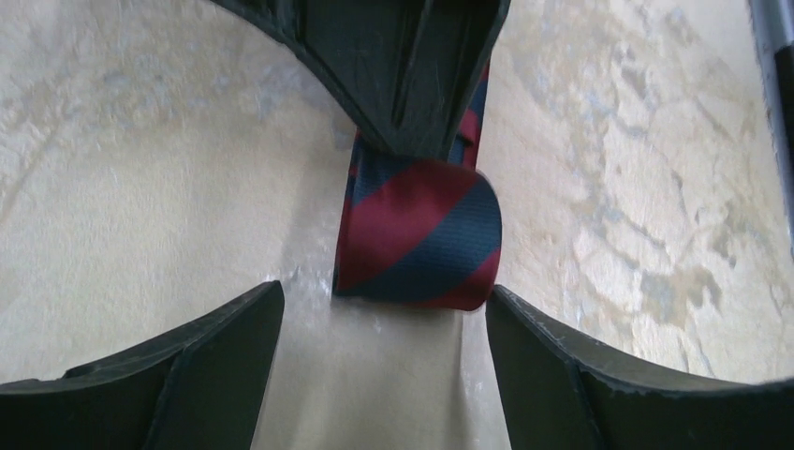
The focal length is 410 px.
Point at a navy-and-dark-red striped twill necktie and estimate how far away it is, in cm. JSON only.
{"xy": [420, 230], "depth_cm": 12.4}
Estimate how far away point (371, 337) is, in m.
0.157
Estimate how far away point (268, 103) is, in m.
0.179
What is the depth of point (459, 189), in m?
0.130
